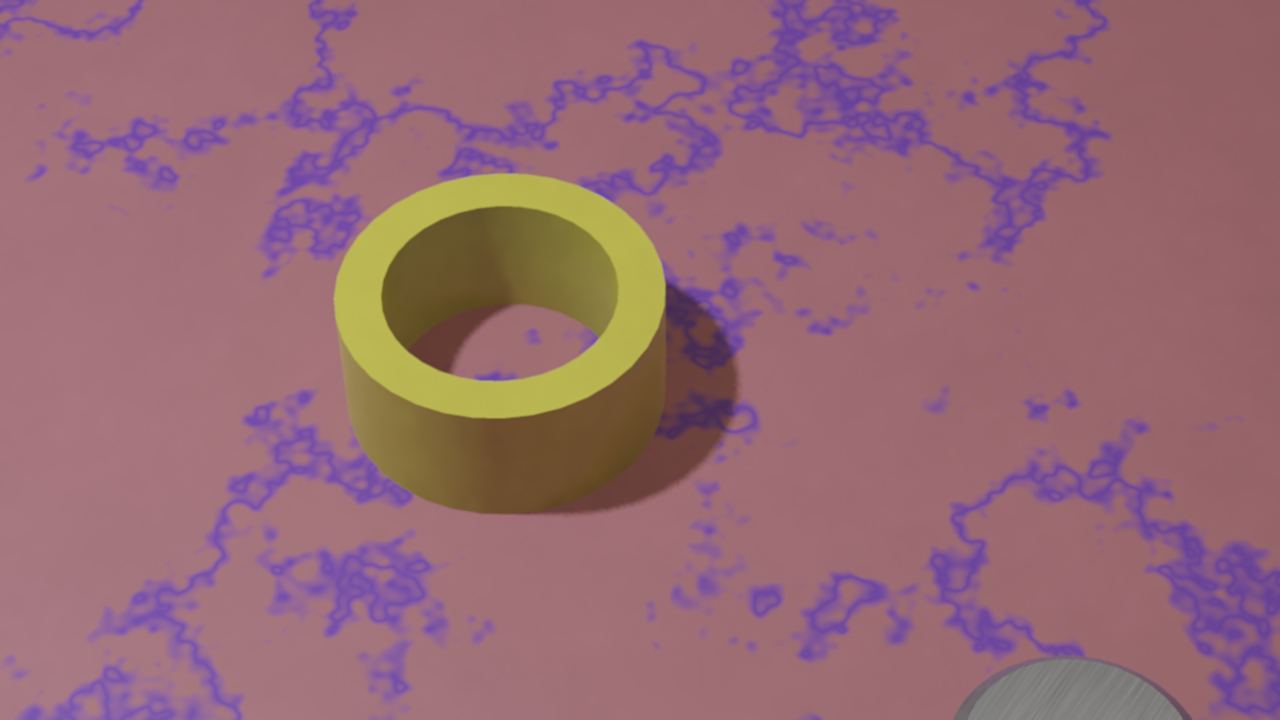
From where this photo was taken, how far away is the surface at column 216, row 289? Measure in cm. Just the number.
Answer: 97.2
Give the depth of the surface at column 626, row 275 relative to the camera. Measure in cm. Just the number.
Answer: 90.9
What depth would a depth sensor at the camera report for the surface at column 87, row 519? Measure in cm. Just the number.
Answer: 90.6
Depth to the surface at column 428, row 435, please. Measure in cm. Just the number.
Answer: 88.4
What's the z-distance of the surface at column 483, row 416 from the camera? Measure in cm. Just the number.
Answer: 87.0
the camera and the surface at column 144, row 545 less than 50 cm apart? (yes/no)
Answer: no
From where this photo was taken, how far away is the surface at column 345, row 382? Measure in cm. Just the number.
Answer: 91.7
